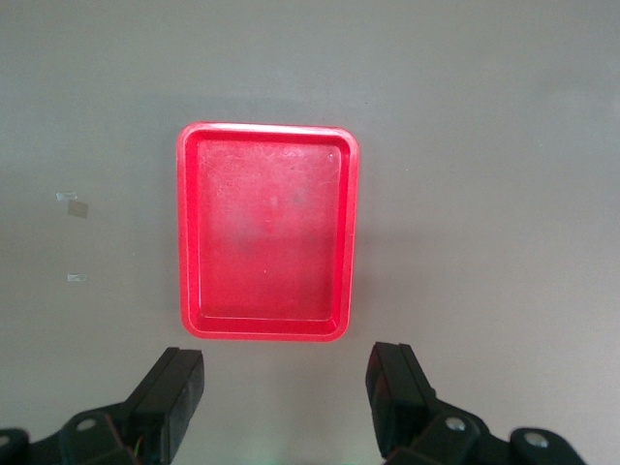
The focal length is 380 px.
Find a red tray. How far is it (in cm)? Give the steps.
Location: (267, 193)
Opposite edges: (259, 339), (269, 125)
Apparent size = sqrt((269 - 259)^2 + (339 - 125)^2) = 214 px
Real size: about 32.8 cm
Depth = focal length * real size / apparent size = 380 * 32.8 / 214 = 58.2 cm
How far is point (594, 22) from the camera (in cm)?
54.5
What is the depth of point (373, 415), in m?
0.202
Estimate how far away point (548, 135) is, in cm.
57.3
